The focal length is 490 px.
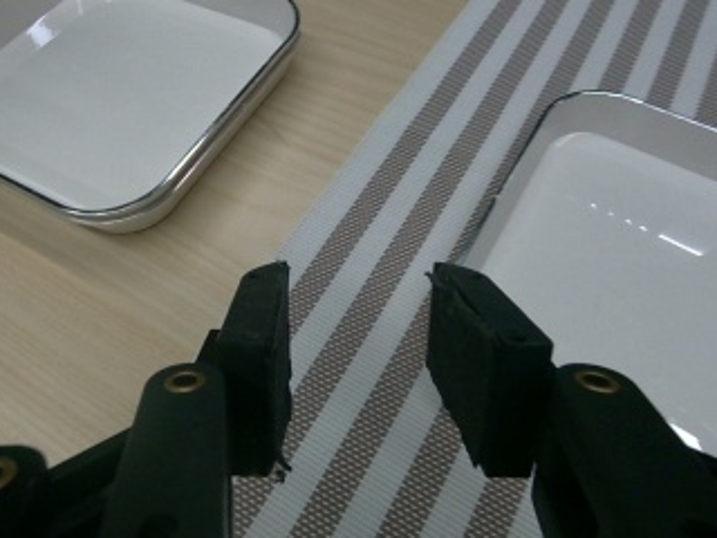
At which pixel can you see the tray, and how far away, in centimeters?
(650, 258), 20.2 centimeters

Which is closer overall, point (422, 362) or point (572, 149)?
point (422, 362)

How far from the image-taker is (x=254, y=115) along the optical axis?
0.764 ft

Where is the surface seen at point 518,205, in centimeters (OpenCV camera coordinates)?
(6.7, -2.7, 21.1)

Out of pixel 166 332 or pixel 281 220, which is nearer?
pixel 166 332

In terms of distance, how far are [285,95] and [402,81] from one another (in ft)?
0.194

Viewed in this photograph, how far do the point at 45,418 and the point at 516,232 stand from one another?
192mm

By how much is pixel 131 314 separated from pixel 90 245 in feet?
0.129

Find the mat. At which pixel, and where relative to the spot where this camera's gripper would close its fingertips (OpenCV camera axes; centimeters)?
[382,245], offset (1.0, -1.8, 8.6)

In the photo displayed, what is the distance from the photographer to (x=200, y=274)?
19.0 cm

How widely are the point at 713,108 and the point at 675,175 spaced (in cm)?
5.2

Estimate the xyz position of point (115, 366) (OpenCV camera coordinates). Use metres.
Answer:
(-0.089, 0.036, 0.171)

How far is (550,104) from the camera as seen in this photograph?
0.222m

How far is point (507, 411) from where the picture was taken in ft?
0.239

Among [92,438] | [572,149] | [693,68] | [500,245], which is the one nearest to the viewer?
[92,438]

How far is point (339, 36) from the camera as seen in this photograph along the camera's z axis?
10.35 inches

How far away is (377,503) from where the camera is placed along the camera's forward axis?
0.153 metres

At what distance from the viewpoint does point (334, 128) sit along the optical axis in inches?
9.07

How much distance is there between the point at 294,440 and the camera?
0.160 m
